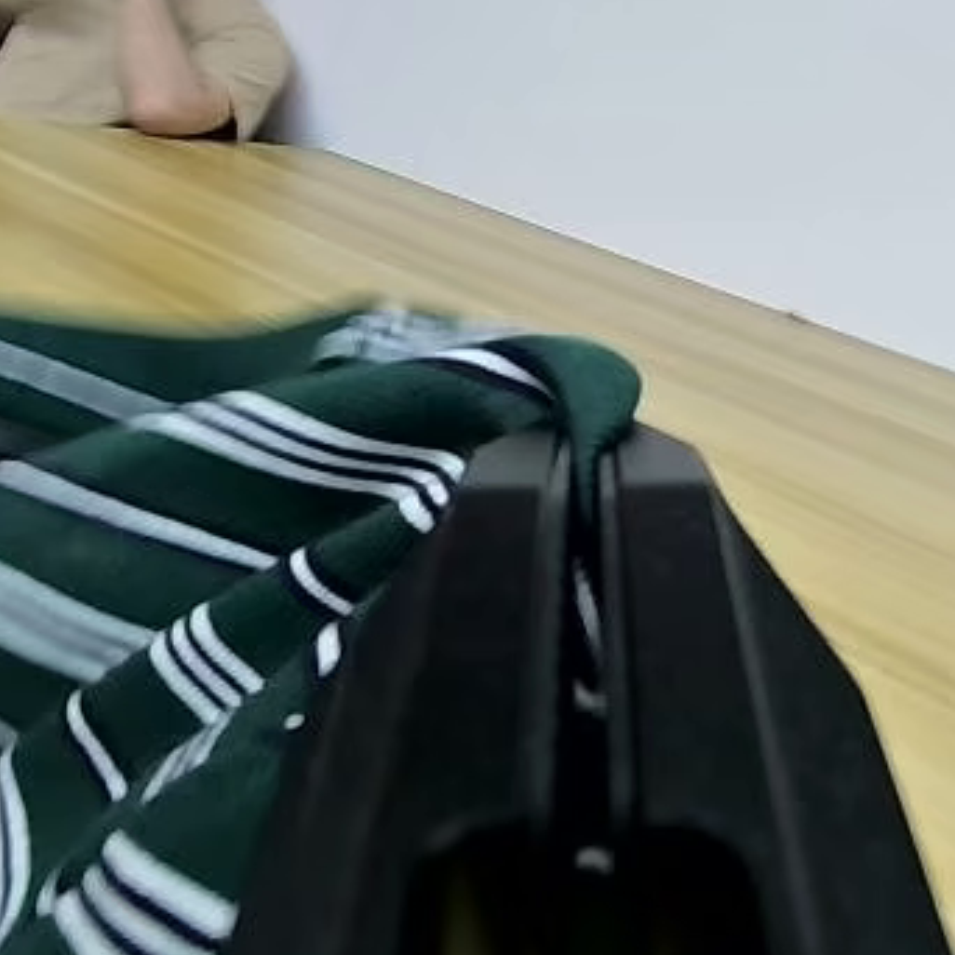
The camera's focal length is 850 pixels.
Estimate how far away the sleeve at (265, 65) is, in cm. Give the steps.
Actual span ≈ 9.6 cm
Endpoints: (225, 90), (289, 51)
Apparent span = √((289 − 225)² + (90 − 51)²) = 75 px
Depth = focal length × actual span / apparent span = 850 × 9.6 / 75 = 108.8 cm
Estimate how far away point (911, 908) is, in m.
0.050
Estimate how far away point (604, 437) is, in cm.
8.7
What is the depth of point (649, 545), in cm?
6.9
